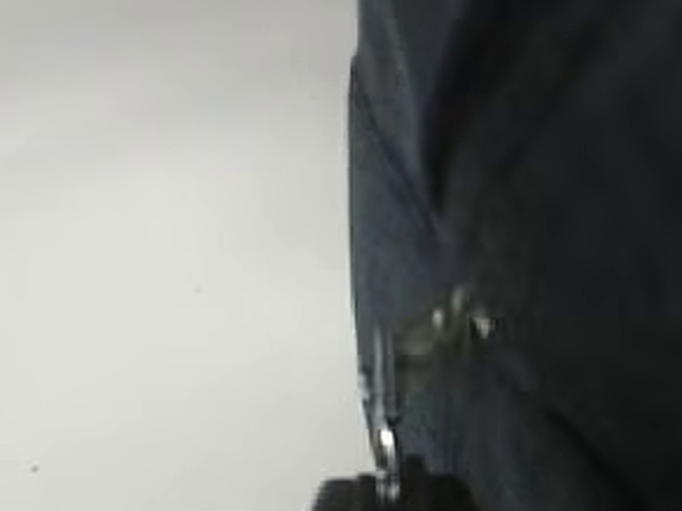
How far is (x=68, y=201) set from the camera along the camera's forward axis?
0.28 meters

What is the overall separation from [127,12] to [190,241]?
9.8 centimetres

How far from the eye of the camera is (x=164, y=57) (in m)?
0.32

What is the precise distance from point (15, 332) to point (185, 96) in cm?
8.4

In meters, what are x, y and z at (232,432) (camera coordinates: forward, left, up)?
(0.230, 0.022, -0.036)

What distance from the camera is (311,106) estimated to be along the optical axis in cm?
30.0

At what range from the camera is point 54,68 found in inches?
12.63

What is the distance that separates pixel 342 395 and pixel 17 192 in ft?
0.34

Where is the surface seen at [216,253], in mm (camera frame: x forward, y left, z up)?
(266, 29, 0)

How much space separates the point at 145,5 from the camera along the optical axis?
13.31 inches

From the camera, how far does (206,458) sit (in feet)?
0.74

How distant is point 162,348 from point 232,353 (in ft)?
0.05

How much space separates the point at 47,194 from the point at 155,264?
39 mm

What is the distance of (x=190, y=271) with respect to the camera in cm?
26.2

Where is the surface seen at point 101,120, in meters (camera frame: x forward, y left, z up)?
(0.304, 0.062, 0.035)

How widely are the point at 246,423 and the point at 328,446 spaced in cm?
1.8

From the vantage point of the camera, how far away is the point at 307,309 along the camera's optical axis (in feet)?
0.82

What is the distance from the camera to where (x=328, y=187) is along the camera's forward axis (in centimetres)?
27.6
